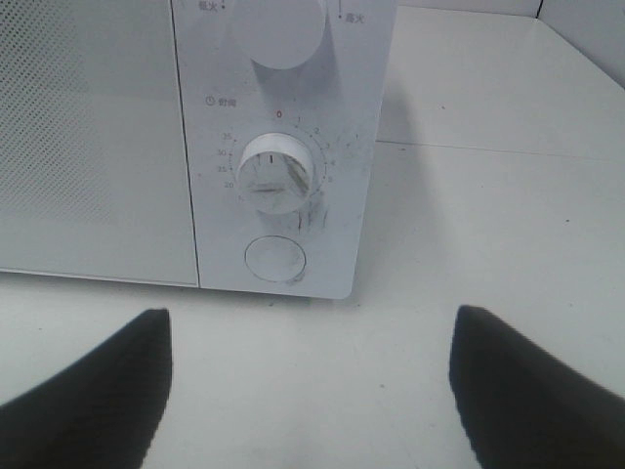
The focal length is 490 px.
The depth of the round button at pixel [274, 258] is 11 inches.
